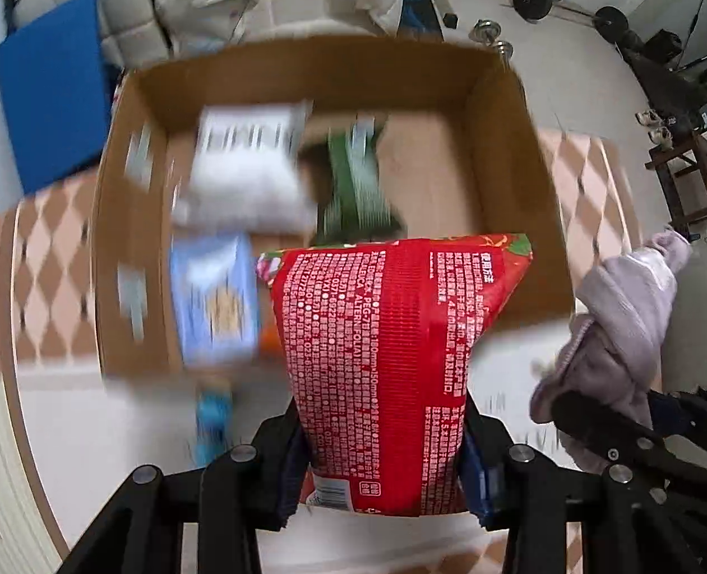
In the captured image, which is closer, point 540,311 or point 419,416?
point 419,416

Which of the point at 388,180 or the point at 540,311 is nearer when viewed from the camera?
the point at 540,311

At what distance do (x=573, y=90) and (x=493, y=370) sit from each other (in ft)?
5.714

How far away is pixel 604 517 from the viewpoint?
4.7cm

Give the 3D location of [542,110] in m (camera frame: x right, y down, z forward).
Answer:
(0.815, -0.790, 1.207)

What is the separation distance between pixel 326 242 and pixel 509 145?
18.2 cm

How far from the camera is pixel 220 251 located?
0.262 meters

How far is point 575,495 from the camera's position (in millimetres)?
56

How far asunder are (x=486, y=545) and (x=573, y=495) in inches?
13.46

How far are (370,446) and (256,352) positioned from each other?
0.187 m

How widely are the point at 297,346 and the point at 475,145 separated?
0.311 metres

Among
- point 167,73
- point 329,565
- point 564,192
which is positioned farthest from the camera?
point 564,192

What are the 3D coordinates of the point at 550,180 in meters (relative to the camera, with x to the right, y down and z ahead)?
(0.147, -0.082, 0.220)

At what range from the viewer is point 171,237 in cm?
28.6

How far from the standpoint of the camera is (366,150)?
27.9 centimetres

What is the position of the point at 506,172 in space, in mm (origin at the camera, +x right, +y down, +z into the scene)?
(133, -102, 271)

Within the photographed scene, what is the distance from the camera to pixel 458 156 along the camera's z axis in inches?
12.78

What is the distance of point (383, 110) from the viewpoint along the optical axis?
1.054 ft

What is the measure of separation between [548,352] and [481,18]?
1783 mm

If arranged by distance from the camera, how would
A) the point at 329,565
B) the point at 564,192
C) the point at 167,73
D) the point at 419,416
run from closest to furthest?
the point at 419,416, the point at 167,73, the point at 329,565, the point at 564,192

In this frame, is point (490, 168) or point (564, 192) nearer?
point (490, 168)

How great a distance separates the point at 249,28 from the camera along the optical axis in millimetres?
622

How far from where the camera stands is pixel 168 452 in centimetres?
26.7
